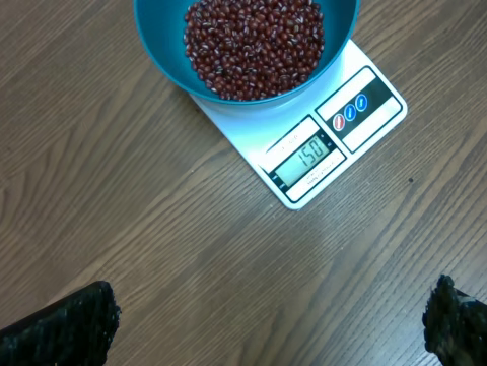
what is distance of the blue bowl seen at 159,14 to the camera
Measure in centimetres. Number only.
26.9

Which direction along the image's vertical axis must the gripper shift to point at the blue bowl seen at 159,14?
up

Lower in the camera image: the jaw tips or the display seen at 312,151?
the jaw tips

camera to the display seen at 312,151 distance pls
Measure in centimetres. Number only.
31.5

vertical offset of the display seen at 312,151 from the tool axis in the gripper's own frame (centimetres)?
down 3.9

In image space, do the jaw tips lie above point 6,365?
yes

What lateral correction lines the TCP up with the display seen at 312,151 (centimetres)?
right 3.4

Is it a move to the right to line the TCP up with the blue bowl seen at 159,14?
no

